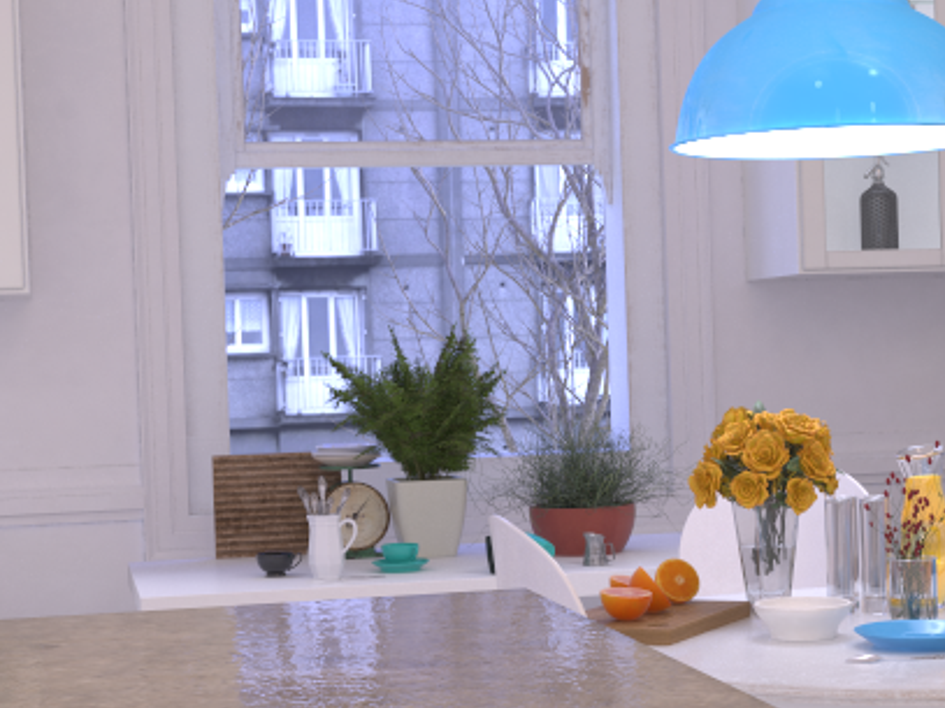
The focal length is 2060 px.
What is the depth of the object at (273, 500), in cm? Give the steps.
Endpoints: (212, 482), (334, 482)
Real size ~ 28.2 cm
Apparent size = 334 - 212 = 122 px
Distance = focal length * real size / apparent size = 2060 * 28.2 / 122 = 476.2 cm
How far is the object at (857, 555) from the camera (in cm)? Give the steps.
Endpoints: (861, 495), (863, 615)
Real size ~ 19.7 cm
Apparent size = sqrt((863 - 861)**2 + (615 - 495)**2) = 120 px
Distance = focal length * real size / apparent size = 2060 * 19.7 / 120 = 338.2 cm
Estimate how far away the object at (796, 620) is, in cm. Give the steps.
Endpoints: (754, 614), (850, 614)
Real size ~ 14.5 cm
Apparent size = 850 - 754 = 96 px
Distance = focal length * real size / apparent size = 2060 * 14.5 / 96 = 311.1 cm
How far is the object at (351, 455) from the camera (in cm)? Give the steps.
Endpoints: (311, 457), (382, 455)
Real size ~ 16.2 cm
Apparent size = sqrt((382 - 311)**2 + (457 - 455)**2) = 71 px
Distance = focal length * real size / apparent size = 2060 * 16.2 / 71 = 470.0 cm
